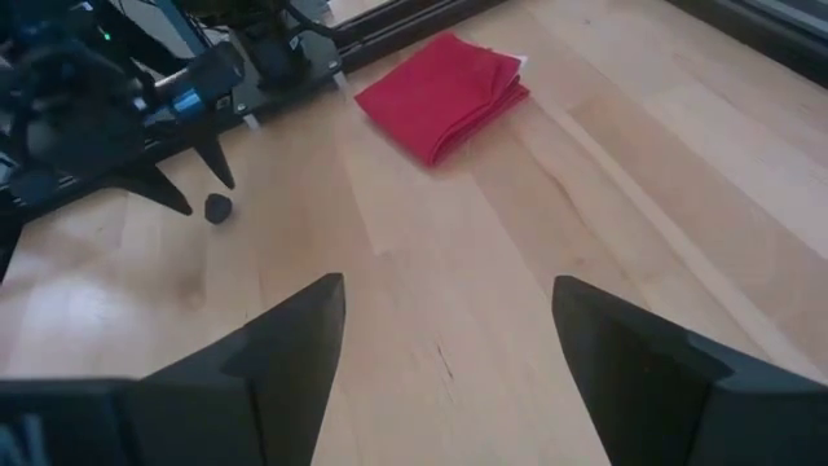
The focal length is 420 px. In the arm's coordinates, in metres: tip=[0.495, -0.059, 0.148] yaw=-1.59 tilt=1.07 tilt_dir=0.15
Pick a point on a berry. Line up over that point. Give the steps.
Berry: pixel (217, 209)
Where the gripper would land: (516, 445)
Error right in the picture ≈ -0.235 m
Error up in the picture ≈ 0.206 m
Picture right, in the arm's axes = (cos(yaw), sin(yaw)) = (cos(-1.59), sin(-1.59)) = (-0.019, -1.000)
Picture up, in the arm's axes = (-sin(yaw), cos(yaw)) = (1.000, -0.019)
Move = error right * picture right + error up * picture up = -0.235 * (-0.019, -1.000) + 0.206 * (1.000, -0.019) = (0.210, 0.231) m
New position = tip + move = (0.495, -0.059) + (0.210, 0.231) = (0.705, 0.172) m
Length of the move = sqrt(0.210^2 + 0.231^2) = 0.312 m
Lined up to begin with (within 0.02 m)? 0.312 >= 0.02, so no
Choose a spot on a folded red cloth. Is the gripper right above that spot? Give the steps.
Folded red cloth: pixel (443, 91)
Where the gripper would land: (516, 445)
Error right in the picture ≈ -0.015 m
Error up in the picture ≈ 0.272 m
Picture right, in the arm's axes = (cos(yaw), sin(yaw)) = (cos(-1.59), sin(-1.59)) = (-0.019, -1.000)
Picture up, in the arm's axes = (-sin(yaw), cos(yaw)) = (1.000, -0.019)
Move = error right * picture right + error up * picture up = -0.015 * (-0.019, -1.000) + 0.272 * (1.000, -0.019) = (0.272, 0.010) m
New position = tip + move = (0.495, -0.059) + (0.272, 0.010) = (0.767, -0.049) m
Length of the move = sqrt(0.272^2 + 0.010^2) = 0.272 m
Lined up (within 0.02 m)? 0.272 >= 0.02, so no
